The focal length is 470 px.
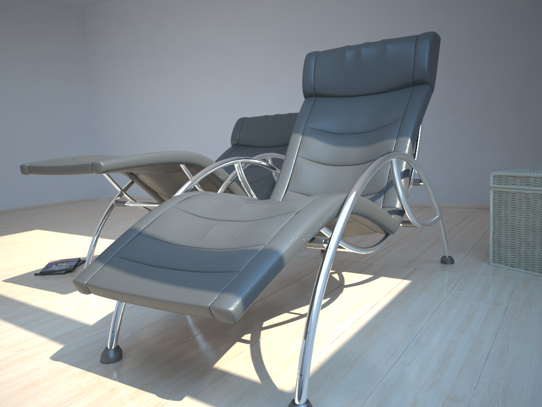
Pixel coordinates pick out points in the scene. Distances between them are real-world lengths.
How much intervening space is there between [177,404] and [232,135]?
262 centimetres

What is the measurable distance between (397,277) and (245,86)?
3962 millimetres

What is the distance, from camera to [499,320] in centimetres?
181

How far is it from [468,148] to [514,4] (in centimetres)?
131

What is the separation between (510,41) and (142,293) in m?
4.22

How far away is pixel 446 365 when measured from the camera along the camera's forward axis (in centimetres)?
149

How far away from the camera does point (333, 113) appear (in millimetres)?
2556

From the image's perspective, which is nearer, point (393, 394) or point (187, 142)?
point (393, 394)

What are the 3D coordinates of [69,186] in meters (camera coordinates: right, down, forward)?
(-3.05, -0.26, 7.10)

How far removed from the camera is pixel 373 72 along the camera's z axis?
98.2 inches

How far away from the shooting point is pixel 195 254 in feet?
4.56

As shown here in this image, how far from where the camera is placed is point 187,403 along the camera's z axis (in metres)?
1.35

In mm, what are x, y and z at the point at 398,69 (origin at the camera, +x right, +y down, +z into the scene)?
(656, -688, 2407)

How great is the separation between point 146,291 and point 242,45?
4.99 meters

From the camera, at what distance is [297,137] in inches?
99.7

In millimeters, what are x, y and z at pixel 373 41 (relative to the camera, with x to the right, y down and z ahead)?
(1066, -1688, 4885)

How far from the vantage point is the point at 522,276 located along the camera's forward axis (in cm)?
235

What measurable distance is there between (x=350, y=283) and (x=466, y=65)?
303 centimetres

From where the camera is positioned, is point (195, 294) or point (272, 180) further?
point (272, 180)

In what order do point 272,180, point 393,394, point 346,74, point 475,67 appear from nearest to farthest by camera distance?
point 393,394 < point 346,74 < point 272,180 < point 475,67

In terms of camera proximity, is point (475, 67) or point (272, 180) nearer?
point (272, 180)

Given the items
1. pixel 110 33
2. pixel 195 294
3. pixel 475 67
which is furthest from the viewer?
pixel 110 33

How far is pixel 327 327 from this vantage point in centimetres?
184
